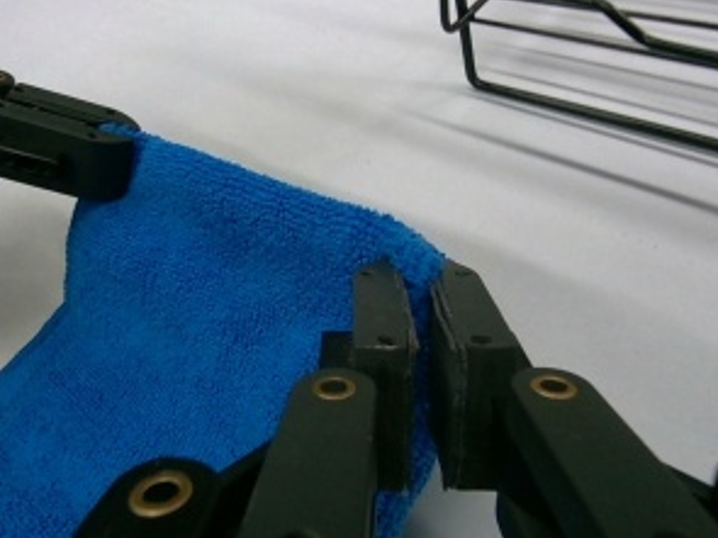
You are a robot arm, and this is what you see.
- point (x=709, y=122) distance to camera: 187 mm
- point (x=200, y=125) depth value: 269 mm
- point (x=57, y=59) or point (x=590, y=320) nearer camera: Point (x=590, y=320)
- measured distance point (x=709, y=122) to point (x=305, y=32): 206 mm
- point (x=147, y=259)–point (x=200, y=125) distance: 123 mm
